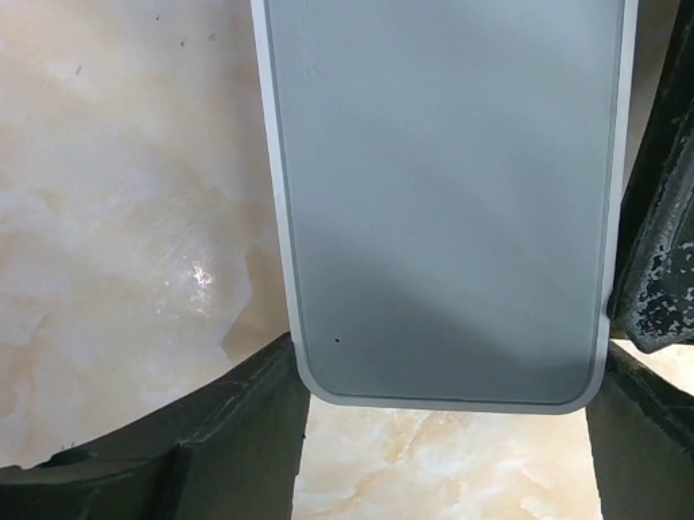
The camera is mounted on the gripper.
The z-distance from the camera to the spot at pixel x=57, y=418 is 16.3 centimeters.
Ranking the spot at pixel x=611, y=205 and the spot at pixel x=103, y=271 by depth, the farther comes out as the spot at pixel x=103, y=271.
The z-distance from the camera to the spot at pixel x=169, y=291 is 15.3 centimeters.
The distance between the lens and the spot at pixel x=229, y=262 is 15.1 centimeters.
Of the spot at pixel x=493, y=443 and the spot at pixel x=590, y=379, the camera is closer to the spot at pixel x=590, y=379.
